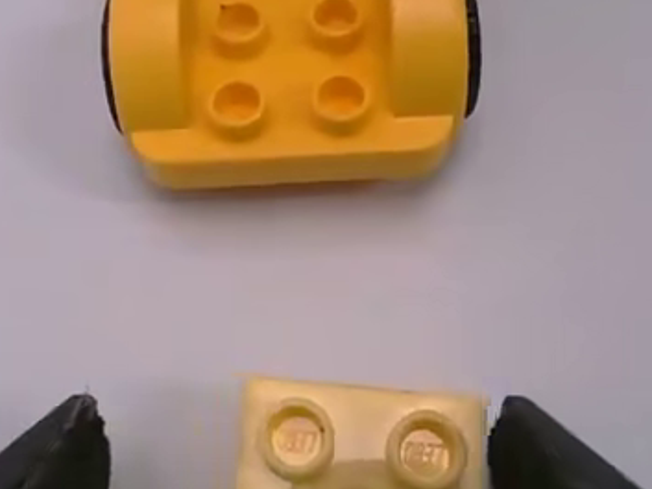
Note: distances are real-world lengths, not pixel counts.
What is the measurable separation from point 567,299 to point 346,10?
6.1 cm

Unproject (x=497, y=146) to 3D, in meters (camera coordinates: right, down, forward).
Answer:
(0.032, -0.018, 0.133)

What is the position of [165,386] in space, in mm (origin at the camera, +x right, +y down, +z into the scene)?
(-26, 23, 117)

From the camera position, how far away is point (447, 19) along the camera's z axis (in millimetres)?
108

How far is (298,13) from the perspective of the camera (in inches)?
4.73

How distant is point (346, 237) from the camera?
127 millimetres

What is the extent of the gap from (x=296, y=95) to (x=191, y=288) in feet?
0.123

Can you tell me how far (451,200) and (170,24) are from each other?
2.25 inches

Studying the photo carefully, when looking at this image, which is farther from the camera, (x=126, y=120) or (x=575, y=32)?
(x=575, y=32)

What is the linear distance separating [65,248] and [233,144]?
0.127 feet

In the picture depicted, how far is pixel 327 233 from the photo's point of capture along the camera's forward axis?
0.418 ft

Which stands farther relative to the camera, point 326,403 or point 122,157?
point 122,157

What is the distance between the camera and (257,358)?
0.391ft

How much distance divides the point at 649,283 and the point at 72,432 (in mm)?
93

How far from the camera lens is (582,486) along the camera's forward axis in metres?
0.072

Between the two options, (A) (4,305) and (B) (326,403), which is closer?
(B) (326,403)

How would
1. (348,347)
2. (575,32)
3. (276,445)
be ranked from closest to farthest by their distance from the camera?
1. (276,445)
2. (348,347)
3. (575,32)

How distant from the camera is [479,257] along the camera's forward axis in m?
0.126

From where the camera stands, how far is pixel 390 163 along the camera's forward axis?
11.4 centimetres

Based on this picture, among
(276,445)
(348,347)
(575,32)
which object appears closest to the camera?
(276,445)

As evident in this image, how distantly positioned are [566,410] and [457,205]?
38 millimetres

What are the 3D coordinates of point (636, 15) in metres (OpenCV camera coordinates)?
(0.063, -0.046, 0.145)

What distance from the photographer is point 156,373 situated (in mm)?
118
